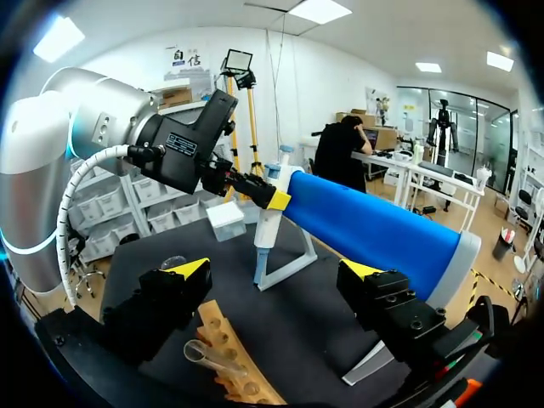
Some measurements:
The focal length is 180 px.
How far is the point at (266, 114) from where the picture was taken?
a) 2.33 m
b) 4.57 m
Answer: a
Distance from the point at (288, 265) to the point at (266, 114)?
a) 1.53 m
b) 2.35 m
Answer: b
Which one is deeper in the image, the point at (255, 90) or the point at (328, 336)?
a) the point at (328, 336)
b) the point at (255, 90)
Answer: b
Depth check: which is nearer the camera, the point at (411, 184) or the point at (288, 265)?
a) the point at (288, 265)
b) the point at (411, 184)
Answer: a
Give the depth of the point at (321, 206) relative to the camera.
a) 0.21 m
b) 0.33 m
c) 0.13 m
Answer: a
